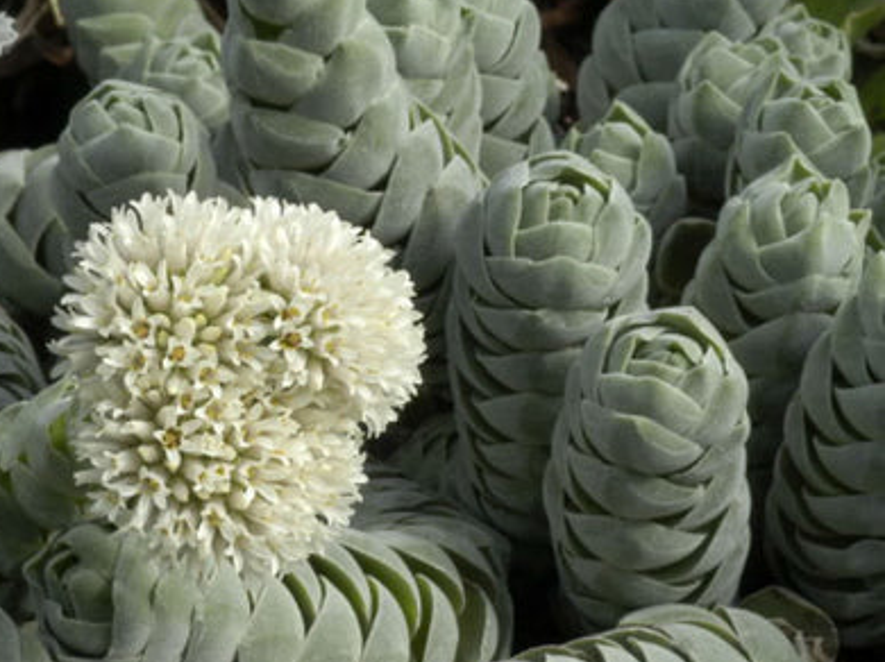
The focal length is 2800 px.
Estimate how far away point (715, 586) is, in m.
0.368
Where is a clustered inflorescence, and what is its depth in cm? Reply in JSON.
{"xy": [232, 372], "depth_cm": 28.9}
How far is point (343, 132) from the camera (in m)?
0.373
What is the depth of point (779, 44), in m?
0.430
